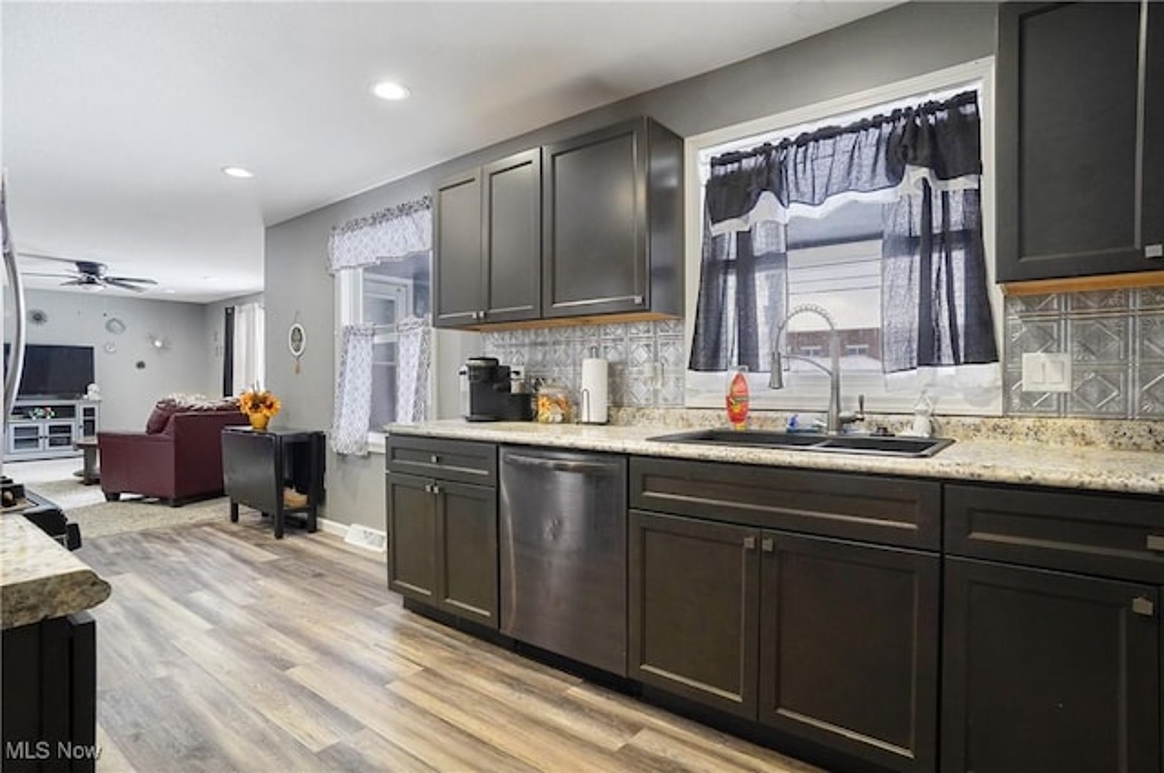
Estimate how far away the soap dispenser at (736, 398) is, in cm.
250.0
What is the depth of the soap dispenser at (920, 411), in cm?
215.2
